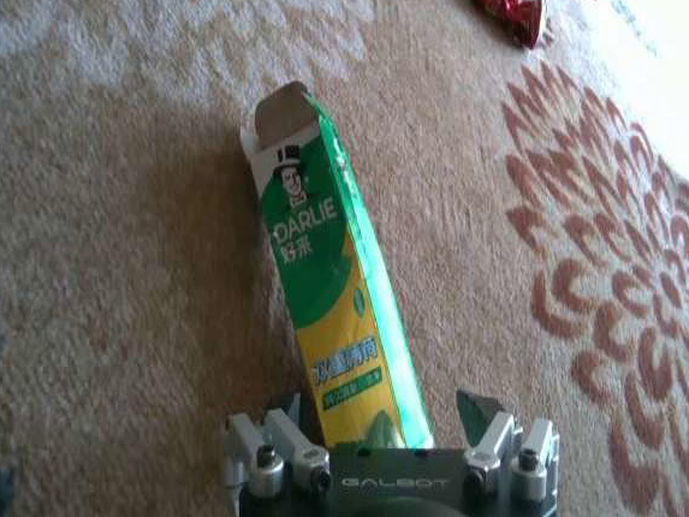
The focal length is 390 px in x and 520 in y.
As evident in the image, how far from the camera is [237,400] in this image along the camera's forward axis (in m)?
0.196

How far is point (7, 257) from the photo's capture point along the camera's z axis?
0.178m

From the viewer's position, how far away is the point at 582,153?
49.8 centimetres

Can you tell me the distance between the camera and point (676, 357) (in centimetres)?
40.4

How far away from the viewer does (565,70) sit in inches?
23.12

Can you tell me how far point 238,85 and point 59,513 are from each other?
210 millimetres

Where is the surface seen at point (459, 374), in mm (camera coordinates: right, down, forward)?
(79, 60, 264)

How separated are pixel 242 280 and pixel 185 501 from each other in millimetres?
88

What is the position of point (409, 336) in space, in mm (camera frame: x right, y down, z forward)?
(43, 39, 259)

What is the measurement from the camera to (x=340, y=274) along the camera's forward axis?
0.211 meters

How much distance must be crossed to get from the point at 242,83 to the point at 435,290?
0.582 ft

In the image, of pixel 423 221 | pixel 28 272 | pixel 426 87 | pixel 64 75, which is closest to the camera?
pixel 28 272

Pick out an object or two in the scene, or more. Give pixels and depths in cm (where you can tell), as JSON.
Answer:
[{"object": "green packet", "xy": [334, 295], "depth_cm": 20.8}, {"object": "red wrapper", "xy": [509, 4]}]

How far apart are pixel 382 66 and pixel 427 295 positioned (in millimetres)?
179

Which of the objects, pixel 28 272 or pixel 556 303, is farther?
pixel 556 303

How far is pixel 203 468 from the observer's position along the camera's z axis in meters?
0.179

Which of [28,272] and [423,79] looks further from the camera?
[423,79]

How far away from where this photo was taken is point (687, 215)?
587 millimetres
